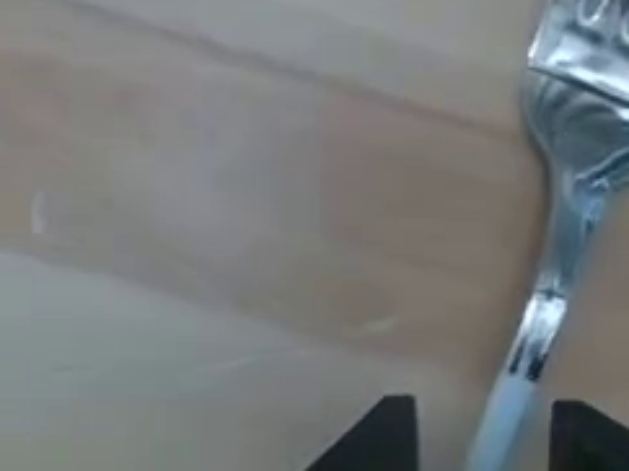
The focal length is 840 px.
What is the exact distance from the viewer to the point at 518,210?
0.372ft

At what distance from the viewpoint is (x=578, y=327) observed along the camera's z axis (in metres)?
0.110

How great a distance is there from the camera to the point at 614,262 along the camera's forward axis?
112 mm

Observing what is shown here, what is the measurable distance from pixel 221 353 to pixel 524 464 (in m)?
0.042

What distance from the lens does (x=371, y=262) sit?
4.42 inches

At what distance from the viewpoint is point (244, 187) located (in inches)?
4.53

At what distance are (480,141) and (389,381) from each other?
3.5 centimetres

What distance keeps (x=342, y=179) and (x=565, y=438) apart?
0.149 feet

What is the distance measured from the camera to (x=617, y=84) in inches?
4.55

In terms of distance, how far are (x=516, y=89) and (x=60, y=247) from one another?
0.213 ft

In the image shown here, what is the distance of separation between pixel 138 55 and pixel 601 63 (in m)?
0.064

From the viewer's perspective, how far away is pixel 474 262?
0.367 feet

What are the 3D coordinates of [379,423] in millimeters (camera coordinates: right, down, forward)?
(8, 21, 95)

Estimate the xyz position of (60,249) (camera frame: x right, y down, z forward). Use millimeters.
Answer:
(-33, 2, 114)

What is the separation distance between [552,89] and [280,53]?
38 mm

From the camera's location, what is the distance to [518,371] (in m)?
0.109

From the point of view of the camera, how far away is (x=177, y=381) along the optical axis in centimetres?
11.0

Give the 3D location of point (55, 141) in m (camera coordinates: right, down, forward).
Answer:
(-0.034, -0.012, 0.117)
